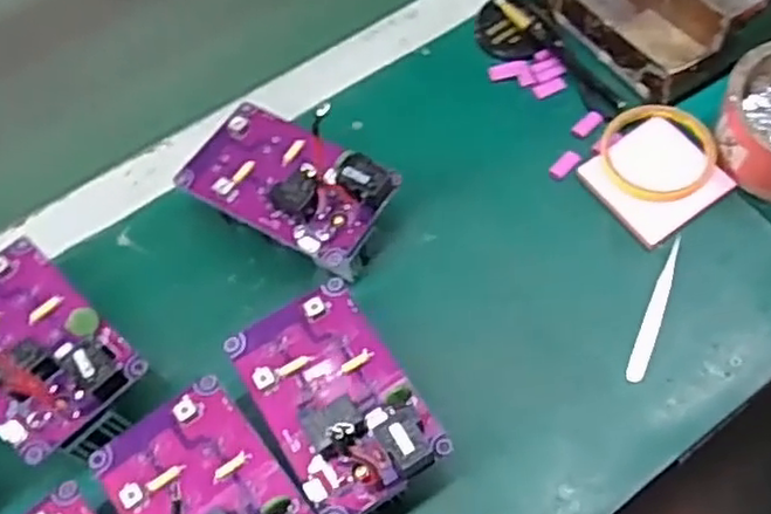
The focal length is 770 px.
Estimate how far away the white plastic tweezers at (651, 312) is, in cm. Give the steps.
Opposite edges: (680, 238), (631, 383)
Physical size across the view ≈ 10.8 cm
Size in pixels = √((680 - 631)² + (383 - 238)²) = 153 px
Depth = focal length · physical size / size in pixels = 770 · 10.8 / 153 = 54.4 cm
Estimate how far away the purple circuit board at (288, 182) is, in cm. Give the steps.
Opposite edges: (187, 162), (365, 260)
Physical size across the view ≈ 14.6 cm
Size in pixels = √((365 - 187)² + (260 - 162)²) = 203 px
Depth = focal length · physical size / size in pixels = 770 · 14.6 / 203 = 55.4 cm
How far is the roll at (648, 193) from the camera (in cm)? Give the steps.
Opposite edges: (597, 153), (718, 153)
Physical size across the view ≈ 9.2 cm
Size in pixels = 718 - 597 = 121 px
Depth = focal length · physical size / size in pixels = 770 · 9.2 / 121 = 58.5 cm
